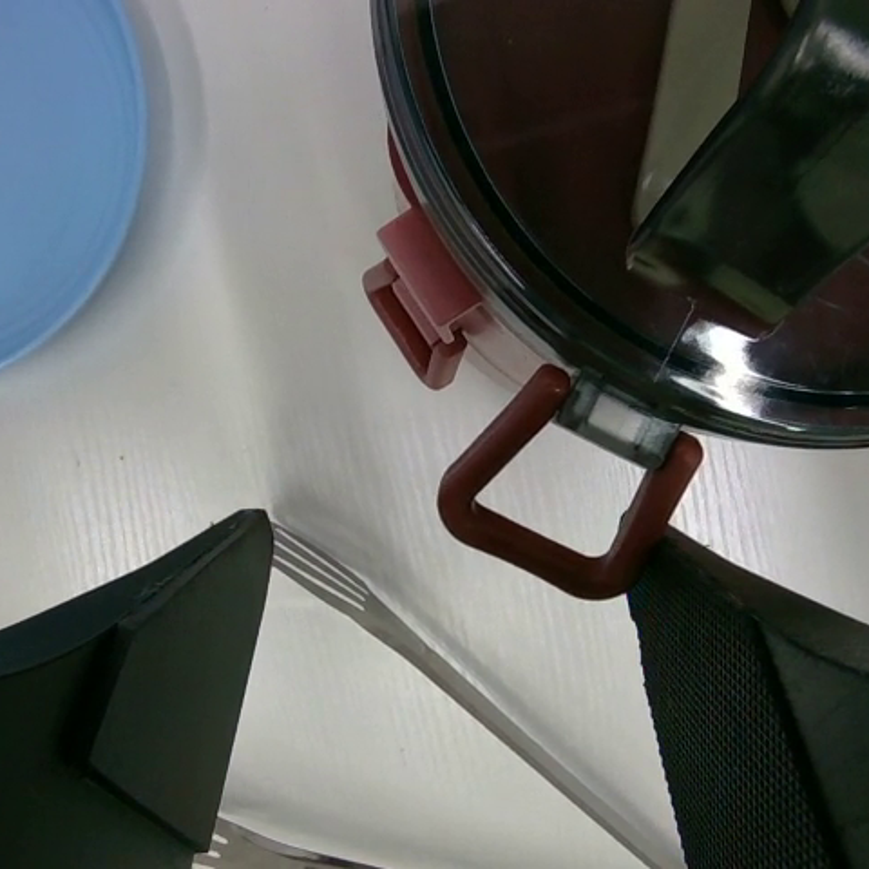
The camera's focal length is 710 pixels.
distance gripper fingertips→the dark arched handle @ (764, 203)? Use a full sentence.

The separation between the fingertips and the dark arched handle @ (764, 203) measures 87 mm.

